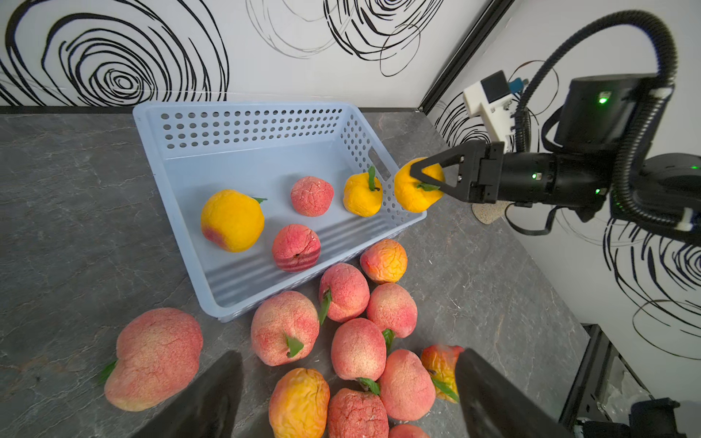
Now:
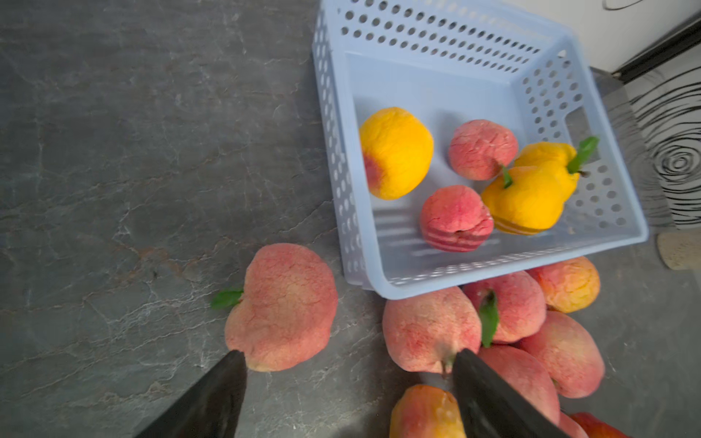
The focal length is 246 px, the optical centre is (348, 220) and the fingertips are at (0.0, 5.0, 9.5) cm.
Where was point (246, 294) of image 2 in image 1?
[118, 357]
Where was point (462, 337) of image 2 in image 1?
[296, 324]
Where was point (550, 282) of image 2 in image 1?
[374, 265]
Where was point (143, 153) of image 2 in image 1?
[11, 287]
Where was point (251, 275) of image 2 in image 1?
[119, 341]
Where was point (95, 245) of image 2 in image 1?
out of view
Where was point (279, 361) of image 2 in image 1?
[152, 392]
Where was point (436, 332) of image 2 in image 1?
[274, 327]
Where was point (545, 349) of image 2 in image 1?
[376, 310]
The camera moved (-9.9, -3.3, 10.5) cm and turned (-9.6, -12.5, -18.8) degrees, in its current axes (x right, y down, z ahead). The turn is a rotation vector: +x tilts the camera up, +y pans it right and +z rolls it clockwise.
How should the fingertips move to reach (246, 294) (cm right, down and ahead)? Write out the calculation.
Match in image 1: (118, 357)
Lens distortion: small, but non-square pixels can throw off triangulation
Estimated depth ≈ 14.8 cm
Right of the camera ≈ -6.1 cm
Down from the camera ≈ 4.1 cm
Offset = (right, down, depth) - fingertips = (-6.1, 4.1, 14.8) - (0.0, 5.0, 9.5) = (-6.1, -0.9, 5.3) cm
Would the fingertips close on that exact spot? no
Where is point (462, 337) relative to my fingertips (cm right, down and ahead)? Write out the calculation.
Match in image 1: (296, 324)
Lens distortion: small
Corrected for the turn = (296, 324) rotated by (9.6, 12.5, 18.8) degrees = (329, 264)
Disparity in x = 329 - 462 = -133 px
Pixels from centre = 329 - 348 = -19 px
Depth = (focal length × move right - pixels from centre × move ahead) / disparity = (246 × (-9.9) - (-19) × 10.5) / (-133) = (-2435.4 - (-199.5)) / (-133) = -2235.9 / (-133) = 16.8 cm
Right of the camera ≈ 7.8 cm
Down from the camera ≈ 7.5 cm
Offset = (right, down, depth) - fingertips = (7.8, 7.5, 16.8) - (0.0, 5.0, 9.5) = (7.8, 2.5, 7.3) cm
Would the fingertips close on that exact spot? no
